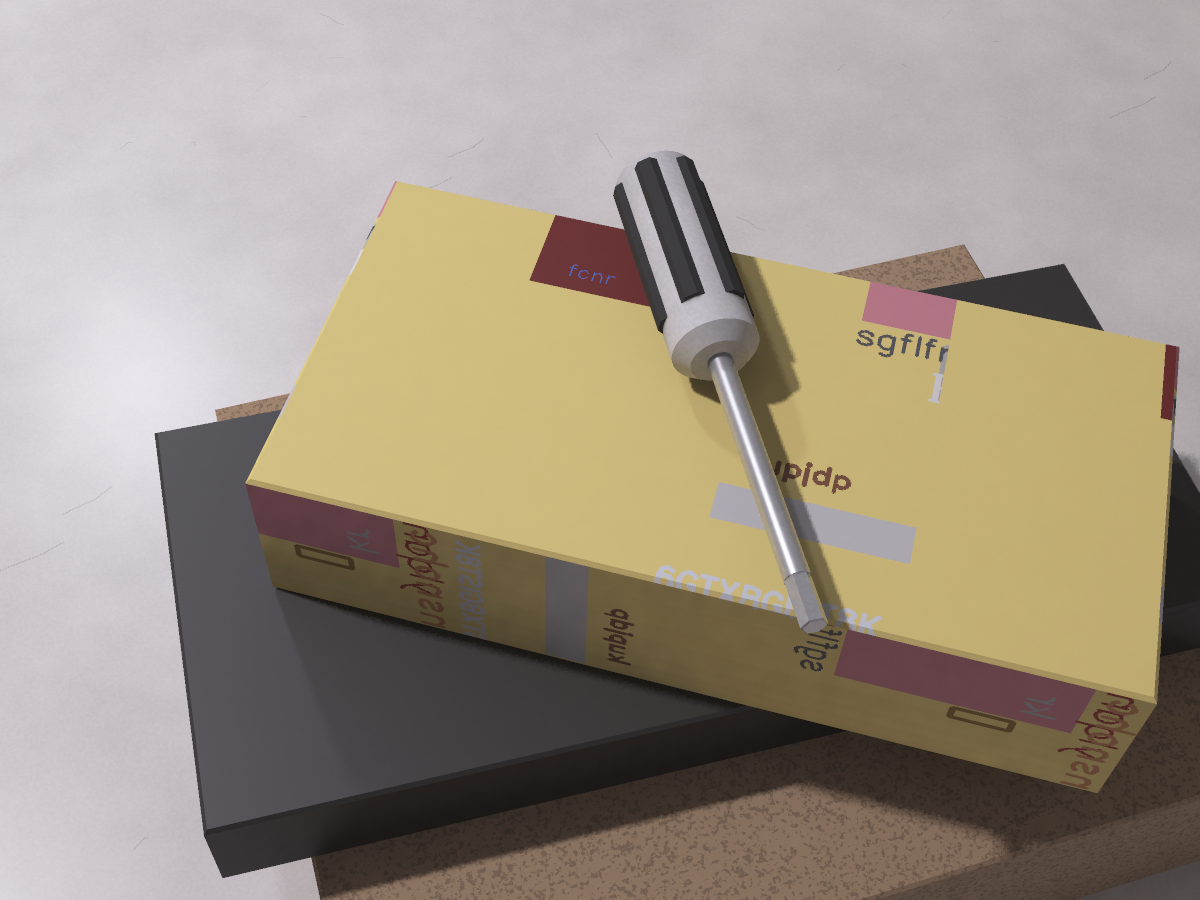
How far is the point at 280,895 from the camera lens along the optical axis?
0.36m

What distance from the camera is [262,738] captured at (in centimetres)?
31.1

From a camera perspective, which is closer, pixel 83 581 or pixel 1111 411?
pixel 1111 411

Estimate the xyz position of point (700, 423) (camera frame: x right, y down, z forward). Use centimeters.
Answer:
(2.0, -0.5, 31.1)

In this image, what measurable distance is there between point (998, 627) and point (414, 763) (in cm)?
11.5

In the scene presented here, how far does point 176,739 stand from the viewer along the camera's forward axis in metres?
0.39

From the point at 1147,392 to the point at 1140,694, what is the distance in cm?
7.0

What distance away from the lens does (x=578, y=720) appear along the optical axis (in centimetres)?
31.5

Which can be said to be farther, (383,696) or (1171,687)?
(1171,687)

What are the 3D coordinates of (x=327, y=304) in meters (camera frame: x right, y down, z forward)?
(-0.082, -0.044, 0.472)

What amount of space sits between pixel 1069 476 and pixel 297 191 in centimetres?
28.3

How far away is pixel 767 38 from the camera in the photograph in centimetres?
55.1

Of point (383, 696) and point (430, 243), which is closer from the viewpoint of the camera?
point (383, 696)

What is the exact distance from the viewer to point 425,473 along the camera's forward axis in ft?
0.99

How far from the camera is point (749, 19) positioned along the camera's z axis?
0.56 metres

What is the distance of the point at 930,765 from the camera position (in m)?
0.34

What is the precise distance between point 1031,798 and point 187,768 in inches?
7.77

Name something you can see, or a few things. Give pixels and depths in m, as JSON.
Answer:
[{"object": "screwdriver", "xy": [708, 330], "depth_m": 0.303}]
